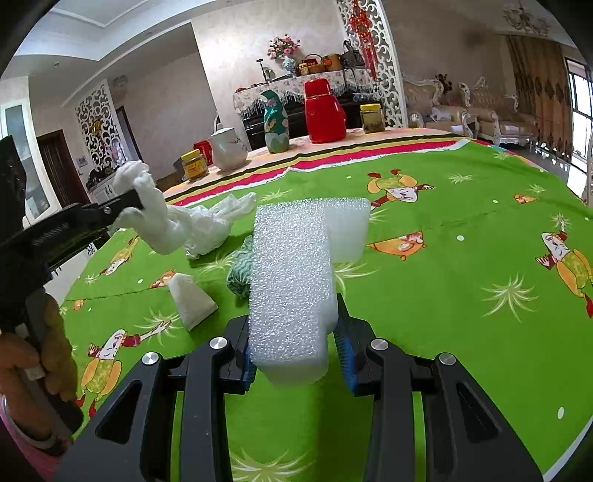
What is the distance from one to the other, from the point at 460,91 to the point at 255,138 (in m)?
3.364

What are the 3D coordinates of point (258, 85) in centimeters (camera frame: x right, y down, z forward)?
(-42.6, -168.6, 197.0)

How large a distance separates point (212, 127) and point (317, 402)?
4.021 meters

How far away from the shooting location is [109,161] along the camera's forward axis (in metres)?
2.394

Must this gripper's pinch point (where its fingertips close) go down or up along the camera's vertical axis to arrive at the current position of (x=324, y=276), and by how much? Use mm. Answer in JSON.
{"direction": "up", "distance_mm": 24}

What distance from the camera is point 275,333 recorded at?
80 millimetres

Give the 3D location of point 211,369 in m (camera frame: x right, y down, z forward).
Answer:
(-0.028, 0.040, 0.062)

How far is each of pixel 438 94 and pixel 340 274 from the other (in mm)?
3592

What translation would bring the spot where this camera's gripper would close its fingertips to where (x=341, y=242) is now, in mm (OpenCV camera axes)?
(24, -38, 3)

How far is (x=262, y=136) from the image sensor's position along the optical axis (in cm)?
210.3

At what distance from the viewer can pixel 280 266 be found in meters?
0.097

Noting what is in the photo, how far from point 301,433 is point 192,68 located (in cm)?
429.6

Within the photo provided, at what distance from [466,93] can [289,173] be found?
154.47 inches

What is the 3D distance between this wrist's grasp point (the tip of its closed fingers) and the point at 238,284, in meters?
0.117

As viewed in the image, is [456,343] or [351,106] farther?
[351,106]

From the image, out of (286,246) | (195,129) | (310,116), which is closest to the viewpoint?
(286,246)

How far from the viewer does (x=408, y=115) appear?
1.952m

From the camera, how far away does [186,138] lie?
3.292 m

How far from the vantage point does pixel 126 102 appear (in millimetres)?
2621

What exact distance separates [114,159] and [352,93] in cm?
341.0

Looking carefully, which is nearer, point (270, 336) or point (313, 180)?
point (270, 336)

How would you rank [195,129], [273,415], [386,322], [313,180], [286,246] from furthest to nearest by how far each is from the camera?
[195,129] → [313,180] → [386,322] → [273,415] → [286,246]

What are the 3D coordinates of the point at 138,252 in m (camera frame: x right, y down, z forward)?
(-0.351, 0.016, 0.412)

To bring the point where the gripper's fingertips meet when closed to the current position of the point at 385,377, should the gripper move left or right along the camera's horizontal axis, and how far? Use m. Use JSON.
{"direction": "right", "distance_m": 0.026}

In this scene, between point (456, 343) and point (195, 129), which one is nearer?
point (456, 343)

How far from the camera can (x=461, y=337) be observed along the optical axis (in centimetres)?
13.9

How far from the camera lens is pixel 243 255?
0.245 m
